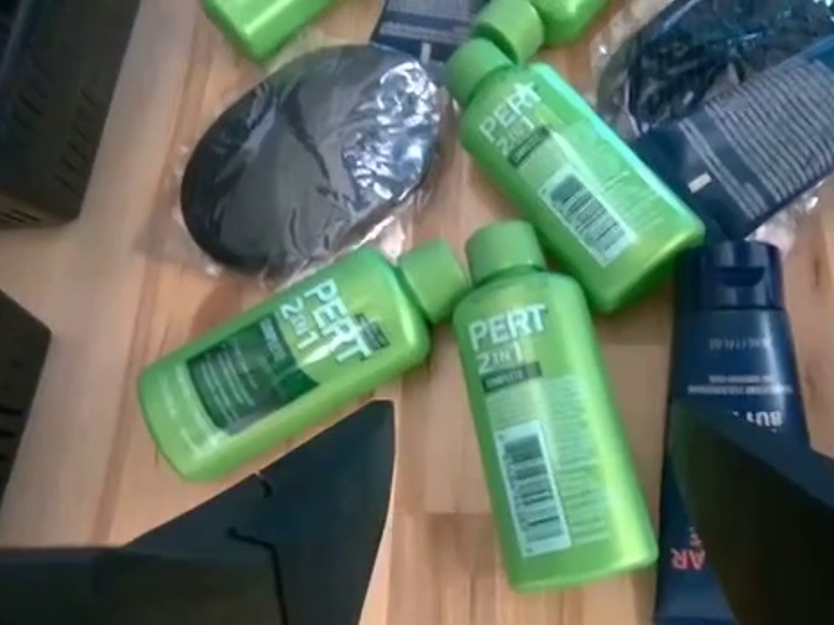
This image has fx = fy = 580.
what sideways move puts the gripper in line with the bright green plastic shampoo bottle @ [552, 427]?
0.6cm right
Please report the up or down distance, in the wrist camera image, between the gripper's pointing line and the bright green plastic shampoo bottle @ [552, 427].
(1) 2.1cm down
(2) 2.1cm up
1
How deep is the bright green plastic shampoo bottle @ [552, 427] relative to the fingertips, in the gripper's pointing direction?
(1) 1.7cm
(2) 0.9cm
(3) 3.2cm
3
